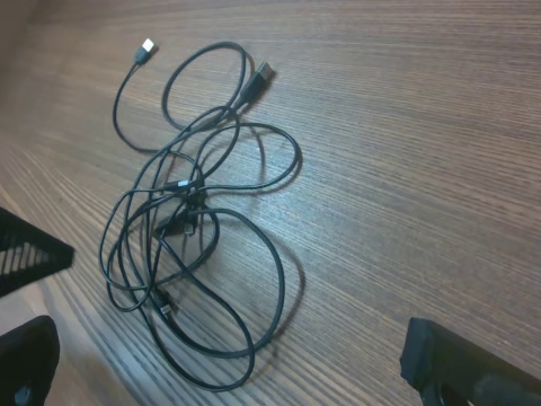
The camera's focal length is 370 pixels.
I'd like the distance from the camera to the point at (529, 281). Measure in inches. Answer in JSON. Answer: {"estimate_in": 8.2}
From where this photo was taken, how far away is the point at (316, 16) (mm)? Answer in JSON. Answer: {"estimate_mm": 346}
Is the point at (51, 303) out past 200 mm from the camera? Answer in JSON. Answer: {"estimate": true}
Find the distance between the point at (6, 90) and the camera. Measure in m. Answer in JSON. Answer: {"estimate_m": 0.646}
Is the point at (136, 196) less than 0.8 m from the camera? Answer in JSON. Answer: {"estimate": true}
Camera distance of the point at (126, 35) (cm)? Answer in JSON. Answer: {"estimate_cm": 50.1}
